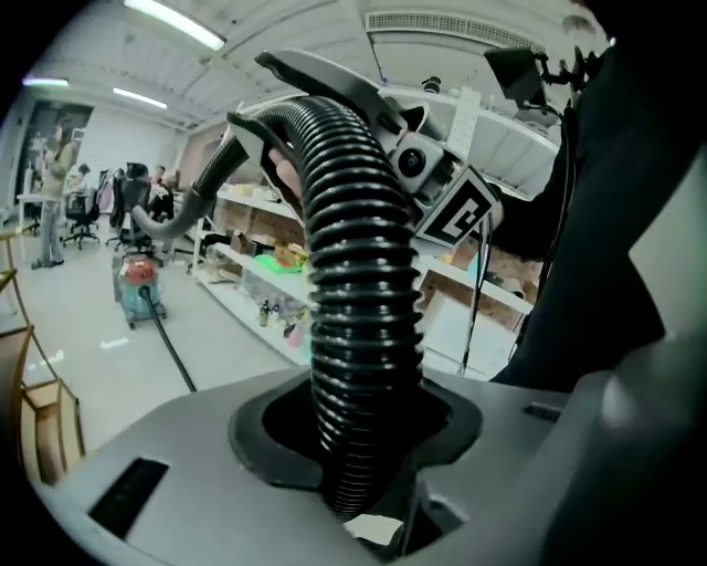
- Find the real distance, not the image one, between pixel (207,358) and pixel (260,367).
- 383 mm
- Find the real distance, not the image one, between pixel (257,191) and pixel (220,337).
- 1219 mm
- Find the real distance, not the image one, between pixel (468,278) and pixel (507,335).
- 403 mm
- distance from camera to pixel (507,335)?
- 661 mm
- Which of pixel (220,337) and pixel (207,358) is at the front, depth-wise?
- pixel (207,358)
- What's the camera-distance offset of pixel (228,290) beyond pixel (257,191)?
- 241 mm
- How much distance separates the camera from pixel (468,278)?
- 663 mm
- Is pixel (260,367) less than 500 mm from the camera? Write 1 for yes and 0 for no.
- 0
